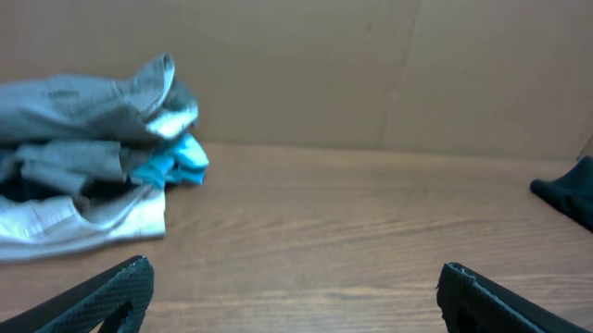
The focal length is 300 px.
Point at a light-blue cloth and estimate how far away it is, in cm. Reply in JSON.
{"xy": [176, 166], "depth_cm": 44.3}
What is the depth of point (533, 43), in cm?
67.1
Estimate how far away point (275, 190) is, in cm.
49.6
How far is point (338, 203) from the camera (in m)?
0.491
